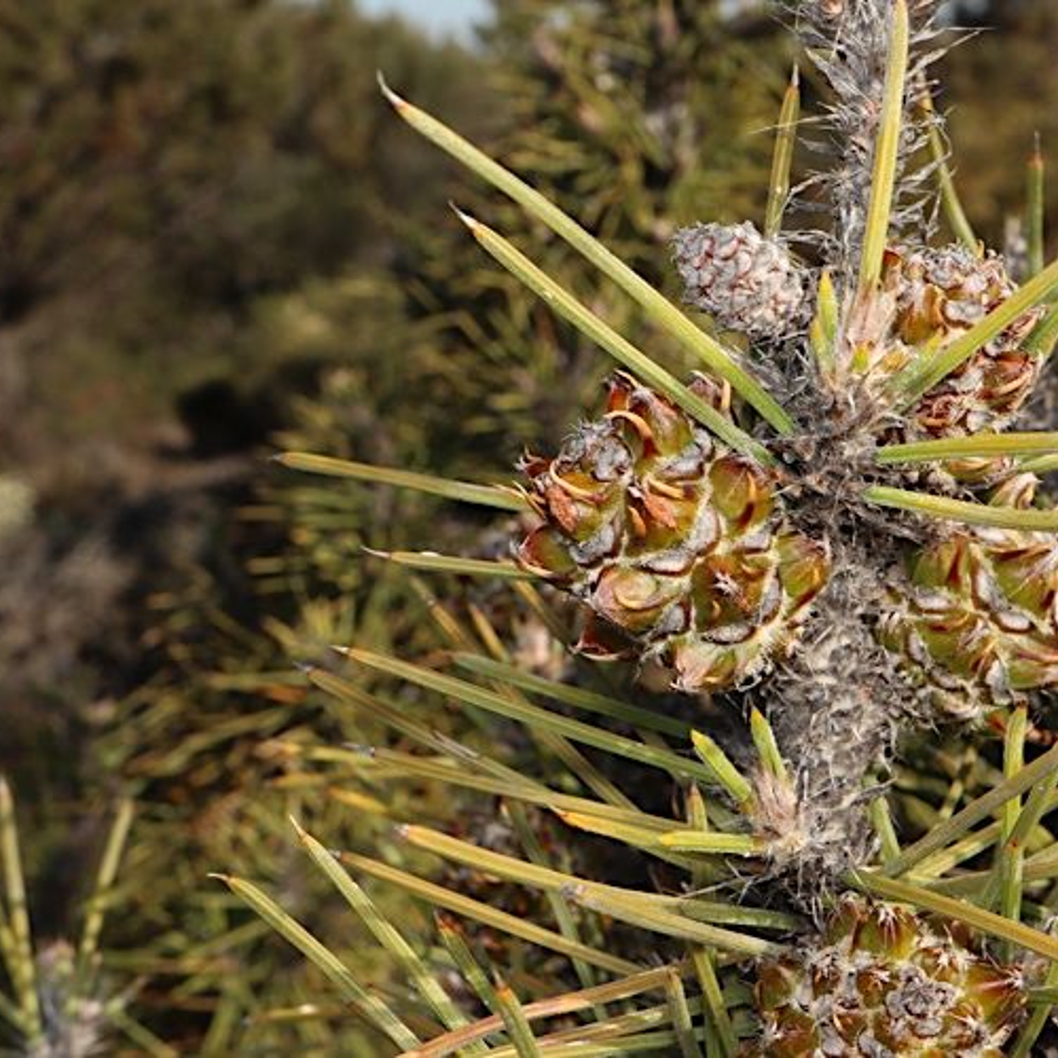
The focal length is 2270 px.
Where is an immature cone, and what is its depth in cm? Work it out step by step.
Location: (671, 542)
Edge pixels: (572, 439), (777, 654)
Apparent size = √((777 - 572)² + (654 - 439)²) = 297 px
Physical size ≈ 2.3 cm
Distance from the camera = focal length · physical size / apparent size = 2270 · 2.3 / 297 = 17.6 cm
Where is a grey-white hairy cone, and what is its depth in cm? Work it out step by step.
Location: (741, 280)
Edge pixels: (676, 235), (805, 322)
Apparent size = √((805 - 676)² + (322 - 235)²) = 156 px
Physical size ≈ 1.2 cm
Distance from the camera = focal length · physical size / apparent size = 2270 · 1.2 / 156 = 17.5 cm
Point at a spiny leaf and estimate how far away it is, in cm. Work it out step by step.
Location: (593, 257)
Edge pixels: (381, 83), (792, 422)
Apparent size = √((792 - 381)² + (422 - 83)²) = 533 px
Physical size ≈ 3.8 cm
Distance from the camera = focal length · physical size / apparent size = 2270 · 3.8 / 533 = 16.2 cm
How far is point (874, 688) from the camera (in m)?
0.184
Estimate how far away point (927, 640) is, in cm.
17.9
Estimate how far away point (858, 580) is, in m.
0.182
